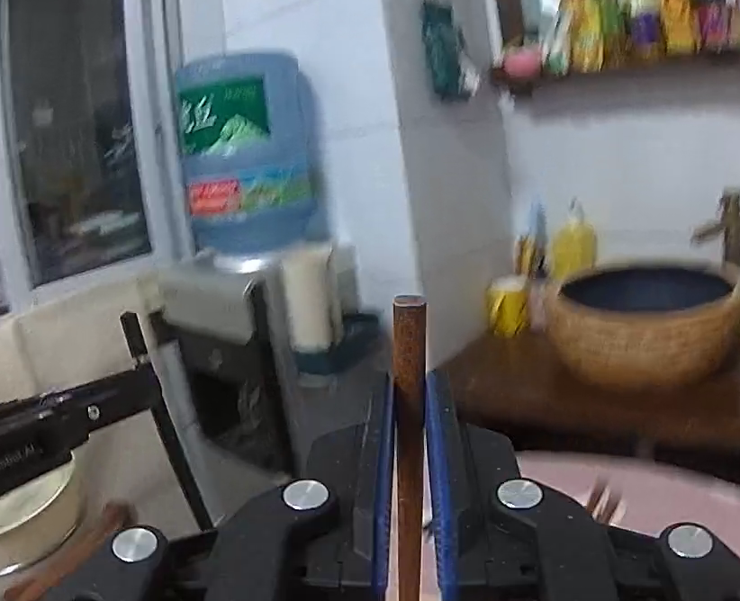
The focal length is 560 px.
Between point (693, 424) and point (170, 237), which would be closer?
point (693, 424)

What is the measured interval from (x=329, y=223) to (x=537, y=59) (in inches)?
22.69

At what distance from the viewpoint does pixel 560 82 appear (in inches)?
44.68

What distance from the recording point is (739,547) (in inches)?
18.20

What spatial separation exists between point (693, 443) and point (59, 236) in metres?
1.243

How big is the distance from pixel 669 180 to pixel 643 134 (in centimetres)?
11.6

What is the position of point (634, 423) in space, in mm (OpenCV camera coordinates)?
(406, 200, 779)

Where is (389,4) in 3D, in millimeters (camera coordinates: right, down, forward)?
(30, -551, 928)

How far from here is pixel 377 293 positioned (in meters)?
1.141

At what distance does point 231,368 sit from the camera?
3.467ft

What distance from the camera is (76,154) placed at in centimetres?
106.0

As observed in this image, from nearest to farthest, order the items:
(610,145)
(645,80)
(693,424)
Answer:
(693,424) → (645,80) → (610,145)

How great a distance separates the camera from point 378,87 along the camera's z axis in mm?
982

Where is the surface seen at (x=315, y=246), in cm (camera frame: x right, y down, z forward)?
(-9.8, -9.5, 98.7)

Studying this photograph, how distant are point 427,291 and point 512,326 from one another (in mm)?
256

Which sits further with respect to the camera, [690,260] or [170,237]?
[170,237]

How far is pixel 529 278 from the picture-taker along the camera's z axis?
123.5cm

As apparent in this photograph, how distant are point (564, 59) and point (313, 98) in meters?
0.537

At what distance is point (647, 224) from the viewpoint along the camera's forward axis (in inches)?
43.64

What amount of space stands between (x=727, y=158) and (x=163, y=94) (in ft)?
4.109

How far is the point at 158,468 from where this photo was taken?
1.188 metres

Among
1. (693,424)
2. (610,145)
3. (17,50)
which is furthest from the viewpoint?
(610,145)

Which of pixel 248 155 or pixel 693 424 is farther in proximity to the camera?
pixel 248 155
